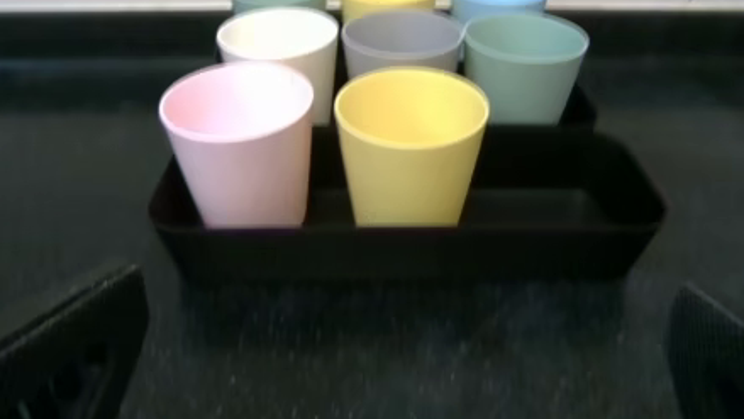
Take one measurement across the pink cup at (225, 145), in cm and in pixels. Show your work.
Real size ≈ 6.5 cm
Edges: (172, 145), (310, 145)
Apparent size = 310 - 172 = 138 px
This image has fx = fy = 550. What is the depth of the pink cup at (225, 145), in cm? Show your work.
Depth = focal length * real size / apparent size = 550 * 6.5 / 138 = 25.9 cm
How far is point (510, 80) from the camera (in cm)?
32.4
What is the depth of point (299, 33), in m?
0.370
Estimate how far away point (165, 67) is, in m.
0.501
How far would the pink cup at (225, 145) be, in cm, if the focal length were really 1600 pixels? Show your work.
Depth = focal length * real size / apparent size = 1600 * 6.5 / 138 = 75.4 cm
